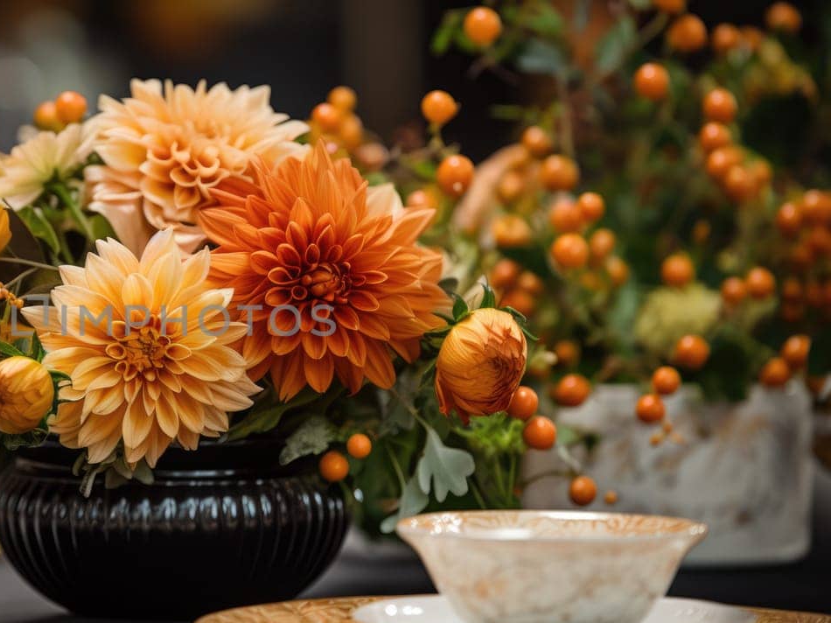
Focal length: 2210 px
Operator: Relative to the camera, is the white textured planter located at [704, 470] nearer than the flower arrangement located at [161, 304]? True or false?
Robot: false
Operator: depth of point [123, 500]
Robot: 106.9 centimetres
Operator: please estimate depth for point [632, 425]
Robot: 123.4 centimetres
